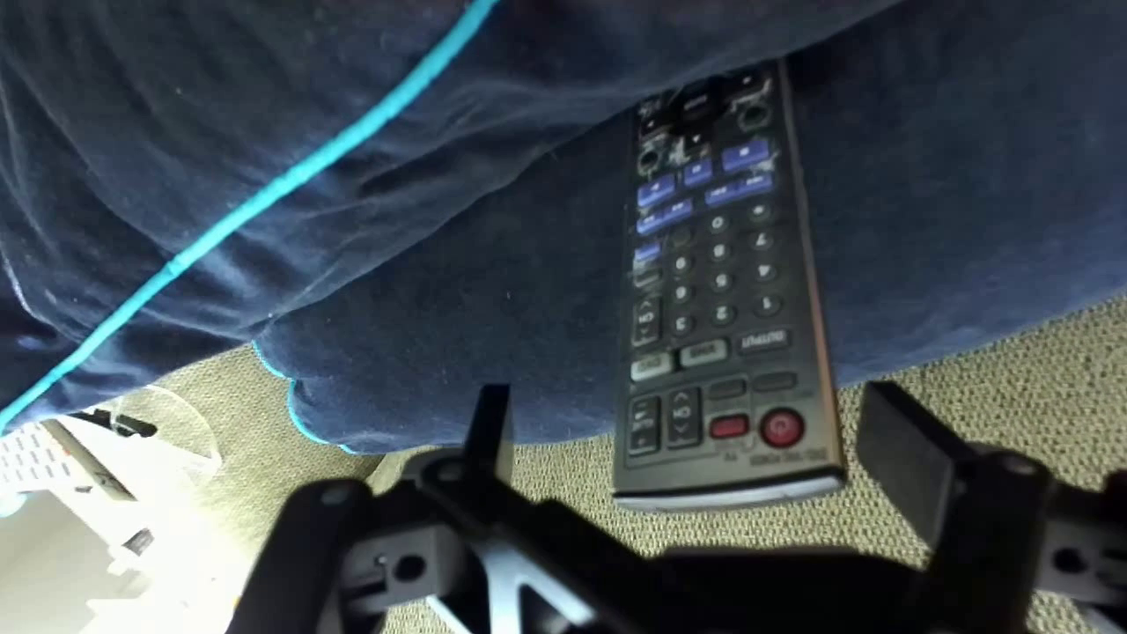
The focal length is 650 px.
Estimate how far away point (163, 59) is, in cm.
13.2
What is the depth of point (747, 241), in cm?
16.1
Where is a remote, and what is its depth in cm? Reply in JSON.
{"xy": [725, 430], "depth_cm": 13.8}
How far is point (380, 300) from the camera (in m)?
0.260
